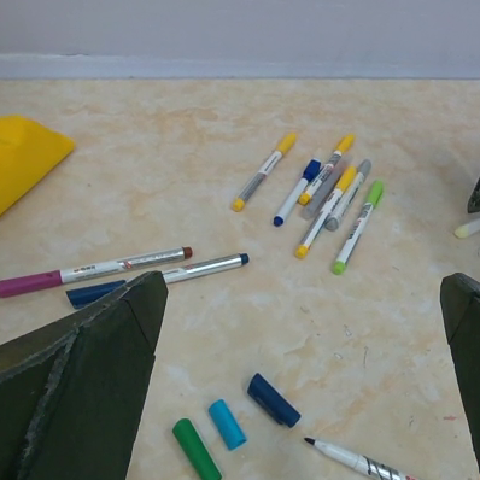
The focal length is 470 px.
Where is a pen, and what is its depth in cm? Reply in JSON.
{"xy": [7, 287], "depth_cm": 33.1}
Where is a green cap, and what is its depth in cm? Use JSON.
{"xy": [183, 432], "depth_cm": 28.4}
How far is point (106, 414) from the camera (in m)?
0.106
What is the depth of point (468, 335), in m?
0.124
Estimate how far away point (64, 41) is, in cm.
54.9
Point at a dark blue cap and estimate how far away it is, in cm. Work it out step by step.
Position in the image: (262, 392)
Edges: (251, 381), (293, 423)
Apparent size = sqrt((293 - 251)**2 + (423 - 381)**2) = 59 px
Real size ~ 4.0 cm
Distance = focal length * real size / apparent size = 470 * 4.0 / 59 = 31.9 cm
